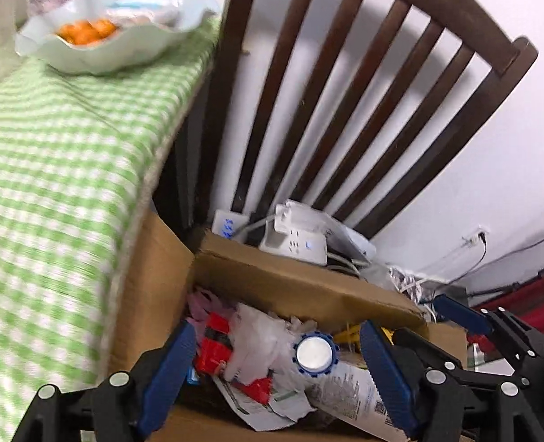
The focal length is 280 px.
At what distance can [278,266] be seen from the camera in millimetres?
298

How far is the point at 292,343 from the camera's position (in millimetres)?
282

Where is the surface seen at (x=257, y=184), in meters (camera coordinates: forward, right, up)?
(0.479, -0.025, 0.063)

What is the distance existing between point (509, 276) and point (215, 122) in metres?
1.207

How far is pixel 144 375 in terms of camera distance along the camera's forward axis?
0.225ft

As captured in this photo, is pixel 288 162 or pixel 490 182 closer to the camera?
pixel 288 162

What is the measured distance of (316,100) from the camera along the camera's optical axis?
33.7cm

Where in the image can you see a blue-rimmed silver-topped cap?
(315, 354)

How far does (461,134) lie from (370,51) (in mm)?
183

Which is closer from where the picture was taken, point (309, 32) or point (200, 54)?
point (200, 54)

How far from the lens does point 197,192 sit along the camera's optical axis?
1.514 feet

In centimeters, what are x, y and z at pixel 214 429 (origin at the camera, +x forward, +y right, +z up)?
(17.3, -4.8, -16.6)

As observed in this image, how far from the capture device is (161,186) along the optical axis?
53.6 cm

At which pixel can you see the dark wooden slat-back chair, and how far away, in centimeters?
[352,88], 31.8 centimeters

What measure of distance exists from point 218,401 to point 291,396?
83 mm

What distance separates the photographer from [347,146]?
1.327 ft

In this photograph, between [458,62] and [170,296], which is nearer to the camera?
[170,296]

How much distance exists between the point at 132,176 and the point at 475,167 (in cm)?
72.1

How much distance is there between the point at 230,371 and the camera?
243 millimetres
